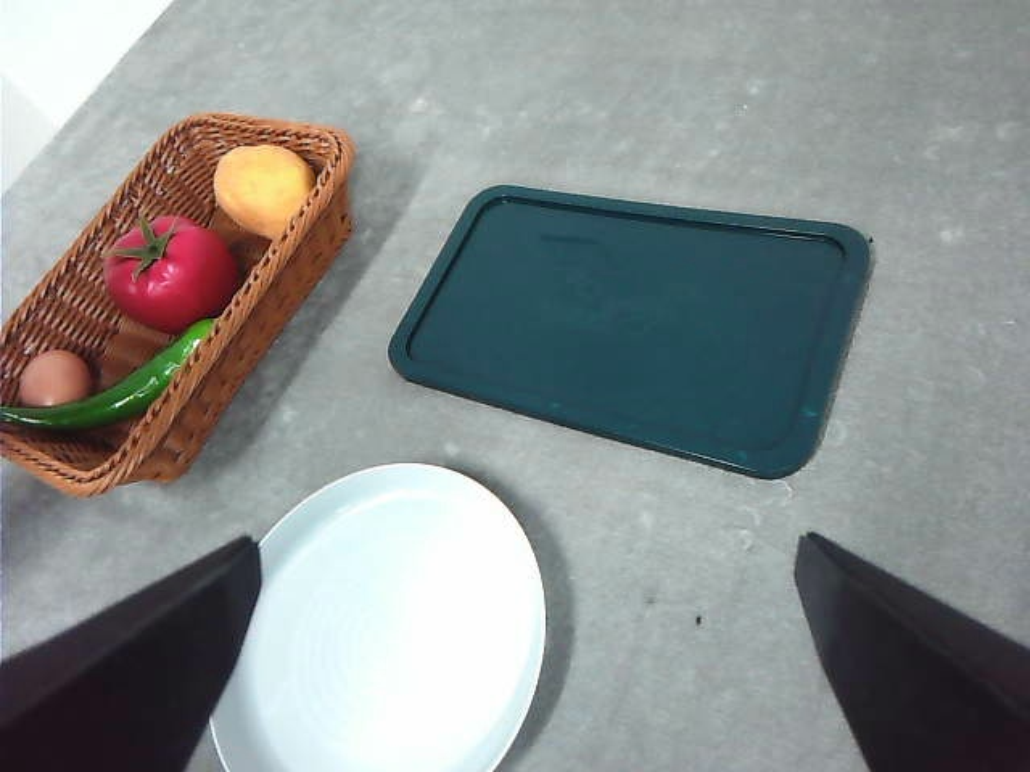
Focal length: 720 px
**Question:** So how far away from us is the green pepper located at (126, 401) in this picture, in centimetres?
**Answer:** Around 47.9 centimetres.

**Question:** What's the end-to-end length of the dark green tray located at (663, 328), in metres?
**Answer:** Around 0.266 metres.

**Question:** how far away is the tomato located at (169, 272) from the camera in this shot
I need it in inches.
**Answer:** Around 18.8 inches.

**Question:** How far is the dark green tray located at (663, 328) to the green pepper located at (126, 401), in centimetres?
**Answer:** Around 35.0 centimetres.

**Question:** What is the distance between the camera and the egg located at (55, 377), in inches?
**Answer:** Around 19.5 inches.

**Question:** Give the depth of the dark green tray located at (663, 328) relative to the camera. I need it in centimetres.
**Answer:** Around 42.5 centimetres.

